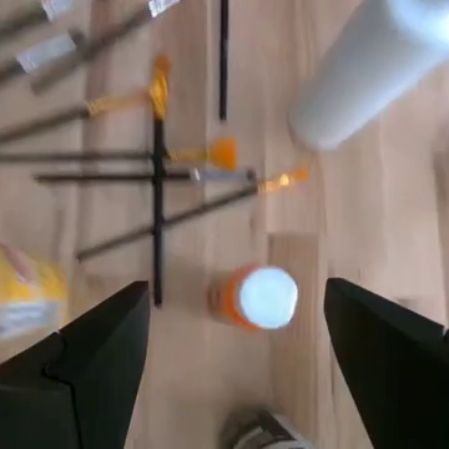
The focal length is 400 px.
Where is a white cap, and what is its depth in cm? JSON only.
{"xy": [268, 288], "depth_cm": 17.9}
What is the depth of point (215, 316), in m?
0.269
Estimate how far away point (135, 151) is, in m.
0.284
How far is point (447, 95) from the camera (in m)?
0.326
